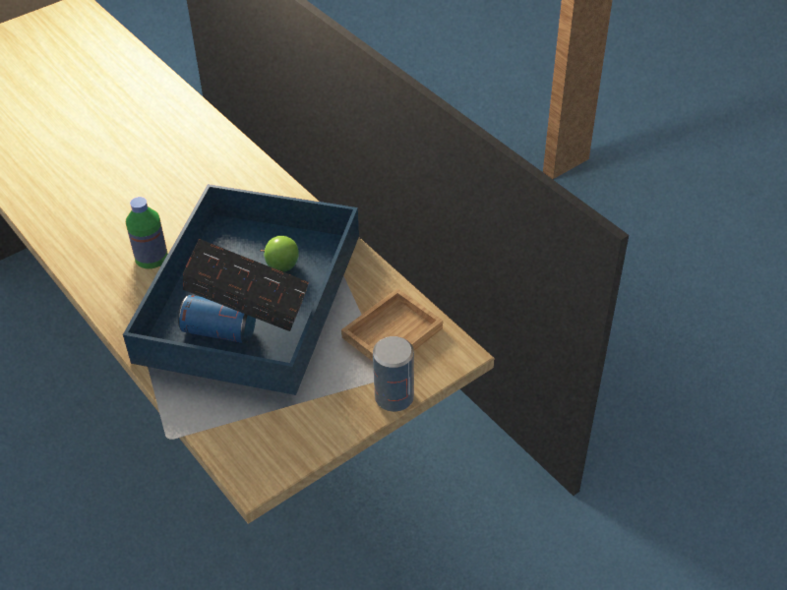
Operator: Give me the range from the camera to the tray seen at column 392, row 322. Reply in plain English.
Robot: Roughly 6.4 ft.
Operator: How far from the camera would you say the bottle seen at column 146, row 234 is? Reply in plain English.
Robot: Estimated at 6.6 ft.
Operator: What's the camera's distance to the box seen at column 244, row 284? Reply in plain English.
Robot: I'd say 6.0 ft.
